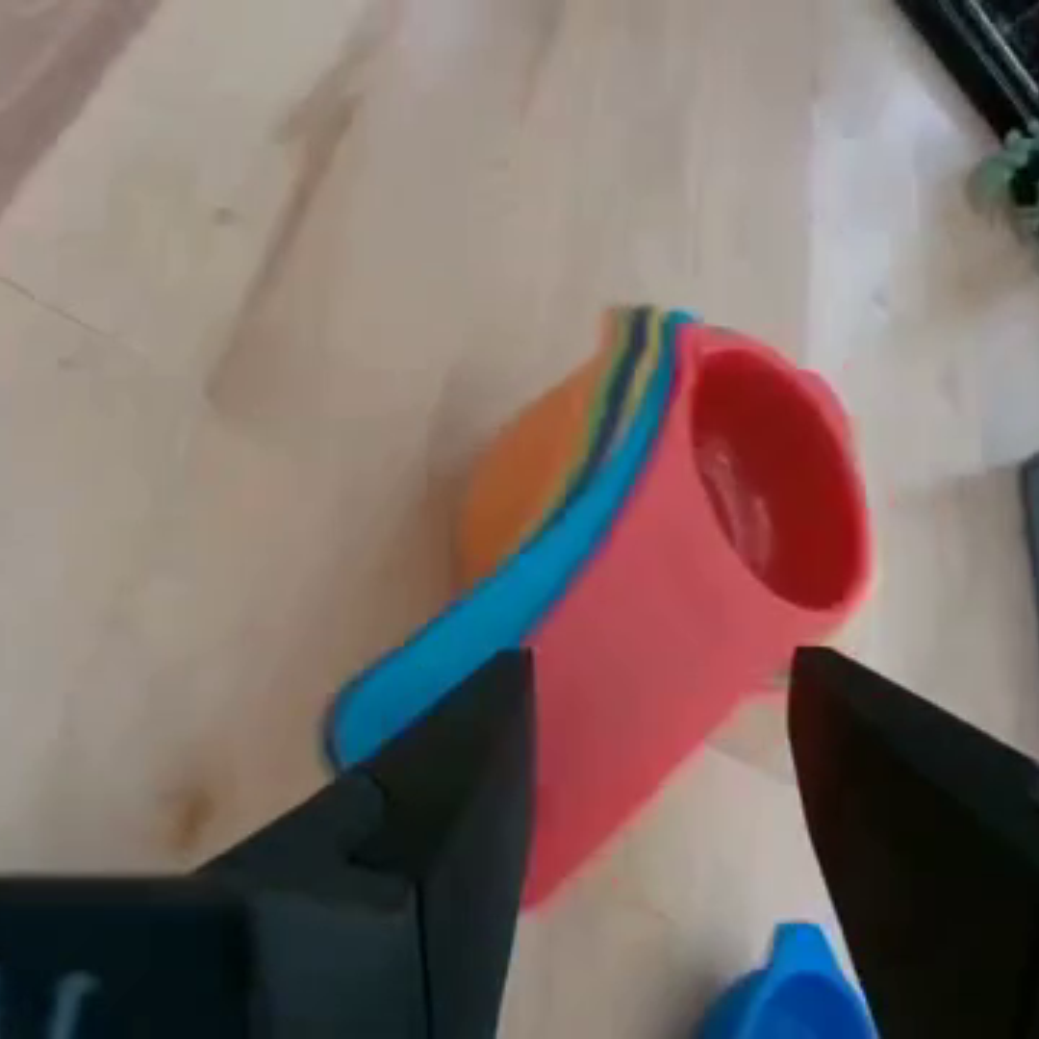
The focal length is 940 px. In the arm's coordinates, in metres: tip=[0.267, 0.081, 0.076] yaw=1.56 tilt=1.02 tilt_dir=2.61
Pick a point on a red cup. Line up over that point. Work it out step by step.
Red cup: at (722, 578)
Where the gripper would land: (321, 798)
Error right in the picture ~ 0.038 m
Error up in the picture ~ 0.031 m
Picture right, in the arm's axes = (cos(yaw), sin(yaw)) = (cos(1.56), sin(1.56)) = (0.011, 1.000)
Picture up, in the arm's axes = (-sin(yaw), cos(yaw)) = (-1.000, 0.011)
Move = error right * picture right + error up * picture up = 0.038 * (0.011, 1.000) + 0.031 * (-1.000, 0.011) = (-0.031, 0.038) m
New position = tip + move = (0.267, 0.081) + (-0.031, 0.038) = (0.236, 0.119) m
Length of the move = sqrt((-0.031)**2 + 0.038**2) = 0.049 m
Lined up already (within 0.02 m)? 0.049 >= 0.02, so no
